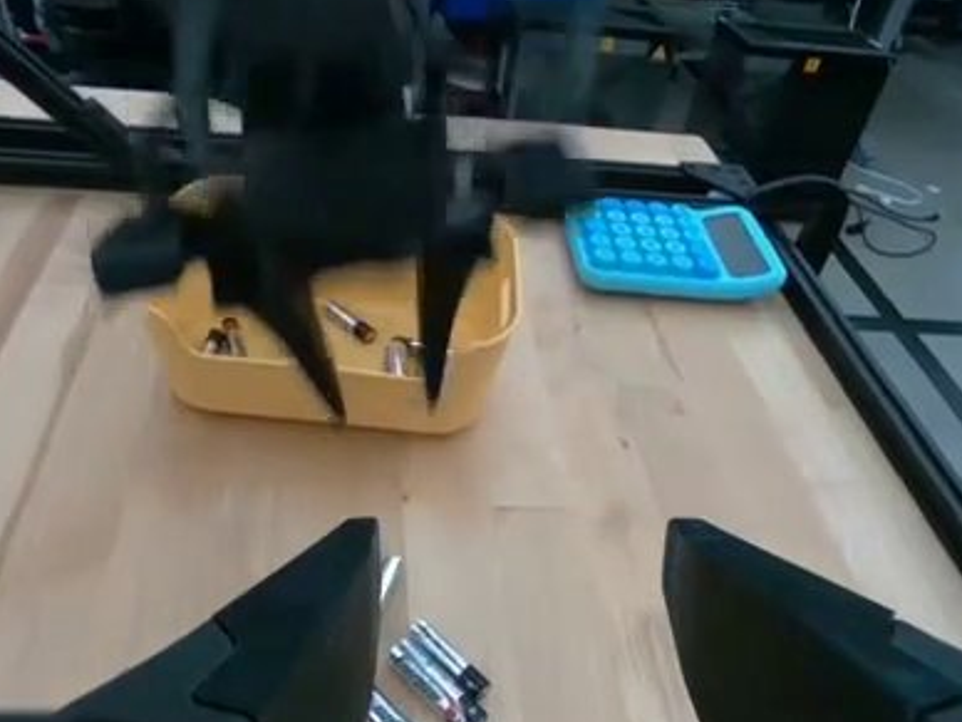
relative to the battery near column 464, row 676, is the yellow tray near column 251, row 385 left or right in the picture?
(A) right
(B) left
Answer:
(B) left
With the yellow tray near column 251, row 385 as the fixed target, is the battery moved down or up in the image?
(A) down
(B) up
Answer:
(B) up
